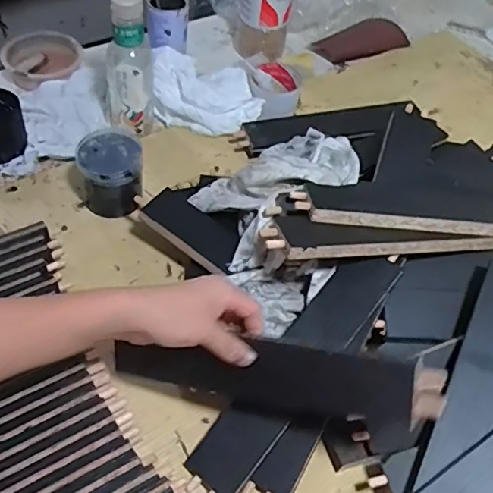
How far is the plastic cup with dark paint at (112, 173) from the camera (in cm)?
68.1
